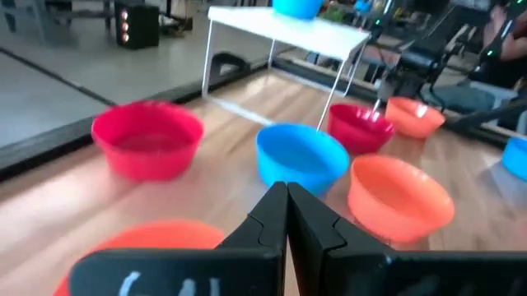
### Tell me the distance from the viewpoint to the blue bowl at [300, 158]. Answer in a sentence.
In camera coordinates, the blue bowl at [300, 158] has a depth of 38.7 cm.

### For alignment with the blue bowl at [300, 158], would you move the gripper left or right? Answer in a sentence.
In this image, the blue bowl at [300, 158] sits on the gripper's right.

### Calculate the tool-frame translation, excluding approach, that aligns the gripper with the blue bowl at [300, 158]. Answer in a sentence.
Aligning the claw with the blue bowl at [300, 158] in the tool frame takes 4.0 cm right and 8.6 cm down.

